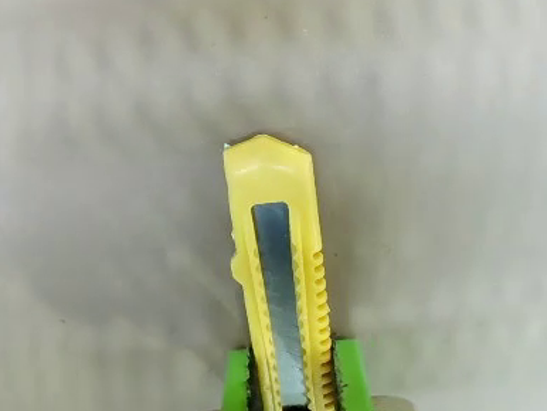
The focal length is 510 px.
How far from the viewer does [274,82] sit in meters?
0.128

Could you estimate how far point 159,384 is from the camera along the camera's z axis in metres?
0.159

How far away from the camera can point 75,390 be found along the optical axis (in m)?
0.161

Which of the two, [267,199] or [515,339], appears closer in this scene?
[267,199]

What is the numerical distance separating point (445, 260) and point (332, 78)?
6.2 cm

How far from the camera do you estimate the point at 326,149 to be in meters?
0.133

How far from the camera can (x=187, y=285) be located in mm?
147

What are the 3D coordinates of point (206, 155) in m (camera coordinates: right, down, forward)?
(-0.018, -0.013, 0.134)

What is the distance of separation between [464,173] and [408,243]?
0.025m

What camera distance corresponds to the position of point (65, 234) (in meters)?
0.142

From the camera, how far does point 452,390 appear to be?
0.159 meters

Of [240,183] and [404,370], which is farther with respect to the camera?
[404,370]

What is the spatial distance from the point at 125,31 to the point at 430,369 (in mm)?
136

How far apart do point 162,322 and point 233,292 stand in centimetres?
2.5

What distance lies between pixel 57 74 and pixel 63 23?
0.014 metres

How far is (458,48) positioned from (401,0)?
19 mm

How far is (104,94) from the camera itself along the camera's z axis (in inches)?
5.07

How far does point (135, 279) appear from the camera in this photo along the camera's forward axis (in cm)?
14.6

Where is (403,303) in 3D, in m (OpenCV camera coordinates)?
(0.039, 0.029, 0.148)

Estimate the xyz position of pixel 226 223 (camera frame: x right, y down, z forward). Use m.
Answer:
(-0.013, 0.005, 0.140)

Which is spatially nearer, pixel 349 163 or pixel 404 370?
pixel 349 163
